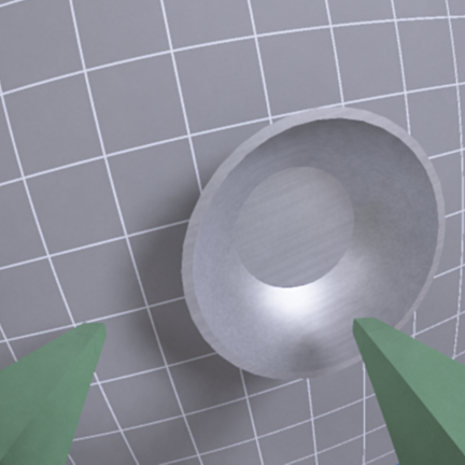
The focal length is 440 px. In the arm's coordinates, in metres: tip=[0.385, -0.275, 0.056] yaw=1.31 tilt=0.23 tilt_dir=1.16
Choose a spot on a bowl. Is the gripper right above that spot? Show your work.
Bowl: at (312, 241)
Where the gripper would land: (225, 320)
Error right in the picture ≈ 0.035 m
Error up in the picture ≈ 0.017 m
Picture right, in the arm's axes = (cos(yaw), sin(yaw)) = (cos(1.31), sin(1.31)) = (0.258, 0.966)
Picture up, in the arm's axes = (-sin(yaw), cos(yaw)) = (-0.966, 0.258)
Move = error right × picture right + error up × picture up = 0.035 × (0.258, 0.966) + 0.017 × (-0.966, 0.258) = (-0.007, 0.038) m
Goal = tip + move = (0.385, -0.275) + (-0.007, 0.038) = (0.378, -0.237) m
Length of the move = √((-0.007)² + 0.038²) = 0.039 m
Lined up (within 0.02 m)? 0.039 ≥ 0.02, so no
